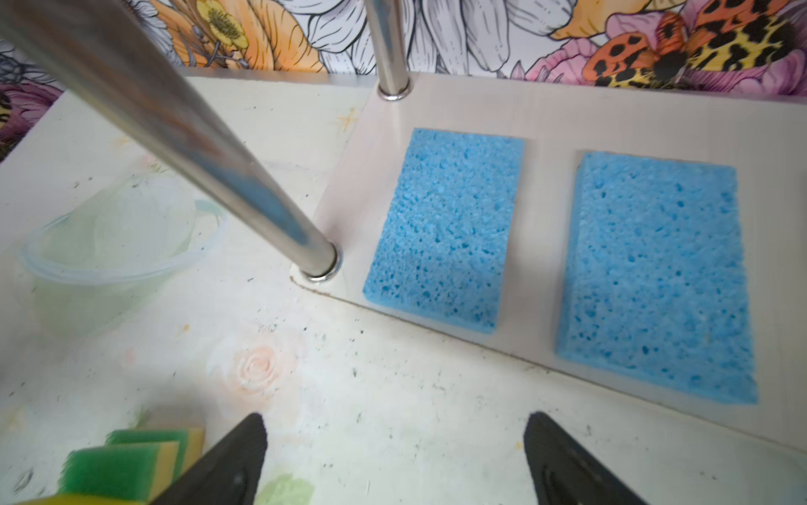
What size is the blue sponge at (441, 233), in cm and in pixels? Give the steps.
Real size ~ 12.0 cm
Endpoints: (428, 317), (457, 133)
Apparent size = sqrt((457 - 428)**2 + (317 - 133)**2) = 186 px
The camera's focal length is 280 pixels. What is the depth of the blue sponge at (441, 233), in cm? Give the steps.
Depth = focal length * real size / apparent size = 280 * 12.0 / 186 = 18.1 cm
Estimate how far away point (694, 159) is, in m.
0.179
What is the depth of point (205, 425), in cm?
23.3
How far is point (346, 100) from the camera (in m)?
0.347
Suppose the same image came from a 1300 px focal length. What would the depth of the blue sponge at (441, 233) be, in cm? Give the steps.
Depth = focal length * real size / apparent size = 1300 * 12.0 / 186 = 83.9 cm
